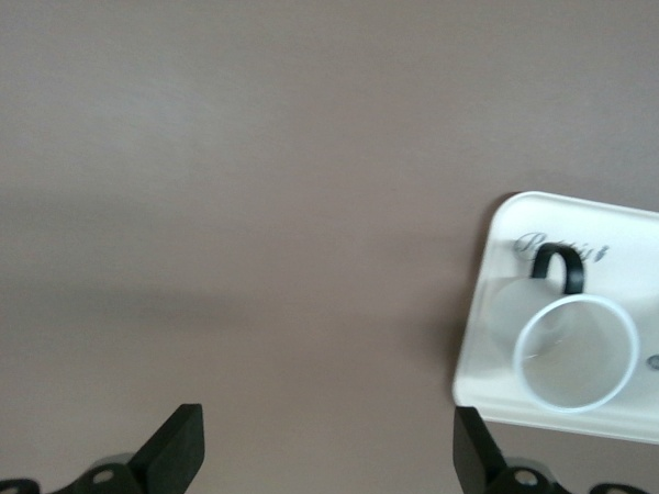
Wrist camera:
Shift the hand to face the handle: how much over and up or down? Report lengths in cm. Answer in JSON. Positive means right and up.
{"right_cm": 17.2, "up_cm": 6.0}

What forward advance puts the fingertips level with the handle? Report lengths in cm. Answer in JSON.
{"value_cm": 20.0}

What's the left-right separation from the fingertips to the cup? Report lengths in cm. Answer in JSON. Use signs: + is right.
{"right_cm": 21.2}

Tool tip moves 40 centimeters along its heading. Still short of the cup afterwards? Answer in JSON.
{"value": false}

